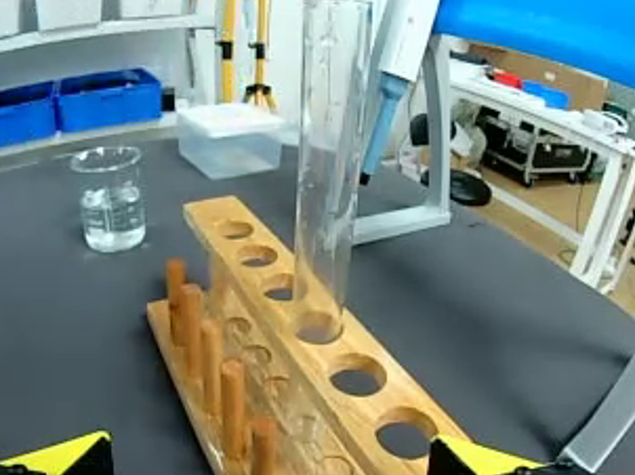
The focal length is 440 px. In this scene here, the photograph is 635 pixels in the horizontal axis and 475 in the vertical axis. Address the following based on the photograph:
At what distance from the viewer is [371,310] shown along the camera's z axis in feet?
1.08

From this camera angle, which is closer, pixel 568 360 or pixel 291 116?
pixel 568 360

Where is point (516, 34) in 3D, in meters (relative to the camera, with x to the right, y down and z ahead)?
(0.134, -0.137, 0.253)

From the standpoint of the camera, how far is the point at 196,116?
54.5 centimetres

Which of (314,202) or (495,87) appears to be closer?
(314,202)

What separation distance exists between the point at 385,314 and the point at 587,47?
0.24m

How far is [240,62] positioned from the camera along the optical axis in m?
2.24

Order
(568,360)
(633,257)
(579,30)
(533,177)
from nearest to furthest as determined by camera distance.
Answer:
1. (579,30)
2. (568,360)
3. (633,257)
4. (533,177)

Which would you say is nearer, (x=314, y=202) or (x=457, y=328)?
(x=314, y=202)

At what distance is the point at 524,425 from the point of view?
0.24 m

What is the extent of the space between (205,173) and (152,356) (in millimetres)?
323

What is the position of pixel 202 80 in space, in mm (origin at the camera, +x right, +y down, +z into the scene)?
(-575, -826, 2157)

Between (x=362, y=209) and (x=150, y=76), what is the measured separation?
64.97 inches

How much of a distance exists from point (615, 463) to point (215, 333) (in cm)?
25.8

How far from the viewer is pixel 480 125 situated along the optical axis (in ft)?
10.34

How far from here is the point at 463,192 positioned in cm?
175.0

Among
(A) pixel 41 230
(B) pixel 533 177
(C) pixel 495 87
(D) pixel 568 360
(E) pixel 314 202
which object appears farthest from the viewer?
(B) pixel 533 177

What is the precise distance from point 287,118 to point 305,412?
99.44 inches

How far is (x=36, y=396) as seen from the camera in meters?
0.22

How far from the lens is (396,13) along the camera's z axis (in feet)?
0.97

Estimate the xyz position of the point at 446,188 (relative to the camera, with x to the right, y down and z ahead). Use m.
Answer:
(0.138, -0.054, 0.457)

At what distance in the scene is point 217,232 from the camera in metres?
0.24

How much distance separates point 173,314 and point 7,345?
13.9 centimetres
